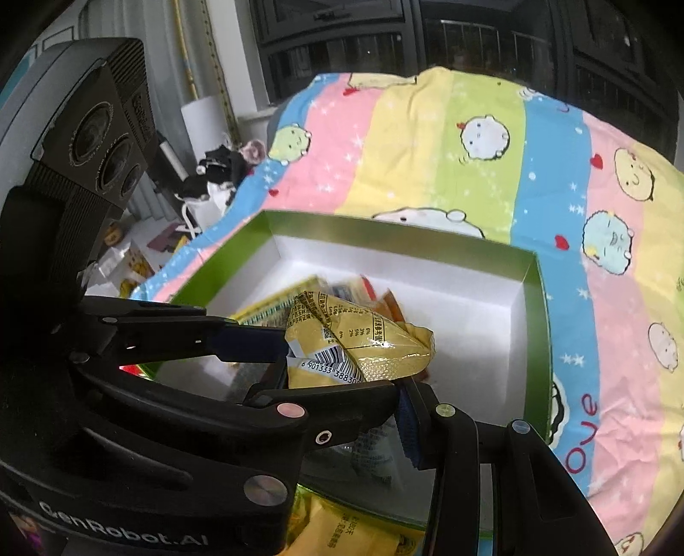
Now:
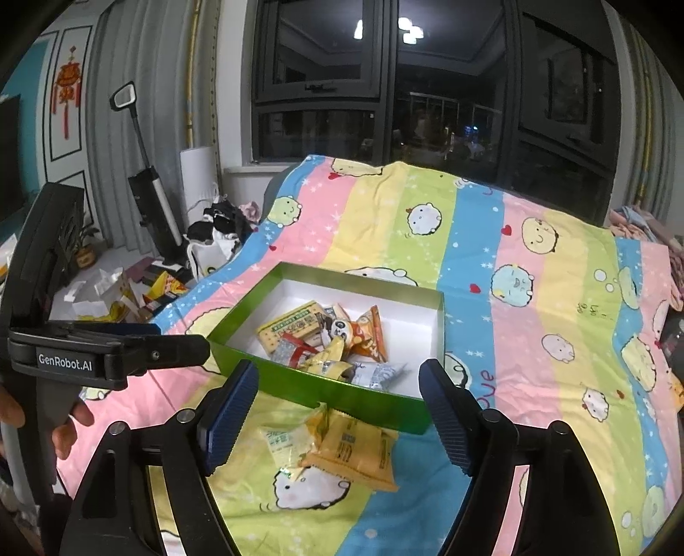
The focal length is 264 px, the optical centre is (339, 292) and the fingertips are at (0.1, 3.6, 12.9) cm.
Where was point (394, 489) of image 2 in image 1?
out of view
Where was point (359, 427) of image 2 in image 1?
[355, 538]
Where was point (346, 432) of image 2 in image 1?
[331, 548]
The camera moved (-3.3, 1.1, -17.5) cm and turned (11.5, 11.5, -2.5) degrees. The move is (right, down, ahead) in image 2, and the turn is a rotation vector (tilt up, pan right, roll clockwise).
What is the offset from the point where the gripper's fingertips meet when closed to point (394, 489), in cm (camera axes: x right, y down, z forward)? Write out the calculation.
Same point in image 1: out of view, so can't triangulate
Estimated depth ≈ 17.6 cm
Right of the camera ≈ 4.7 cm
Down from the camera ≈ 16.8 cm
From the fingertips = (right, down, depth) - fingertips = (4.7, 16.8, 17.6) - (0.1, 3.6, 12.9) = (4.6, 13.2, 4.7) cm
Would the fingertips close on that exact spot? no
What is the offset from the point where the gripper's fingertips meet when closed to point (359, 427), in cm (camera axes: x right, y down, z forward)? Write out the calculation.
Same point in image 1: (355, 538)
Lens distortion: too large to triangulate
Estimated depth ≈ 24.1 cm
Right of the camera ≈ 2.0 cm
Down from the camera ≈ 13.5 cm
From the fingertips = (right, down, depth) - fingertips = (2.0, 13.5, 24.1) - (0.1, 3.6, 12.9) = (1.9, 9.9, 11.2) cm
Would the fingertips close on that exact spot? no
